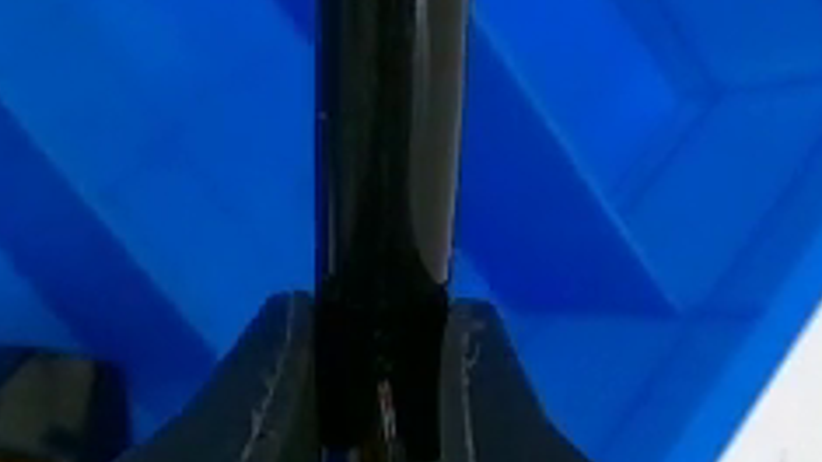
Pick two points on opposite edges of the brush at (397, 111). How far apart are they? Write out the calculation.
Real span ≈ 1.3 cm
Opposite edges: (319, 110), (458, 113)
Span in the image = √((458 − 319)² + (113 − 110)²) = 139 px
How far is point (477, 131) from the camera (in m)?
0.292
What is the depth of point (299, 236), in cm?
30.3
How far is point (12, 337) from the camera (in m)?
0.265
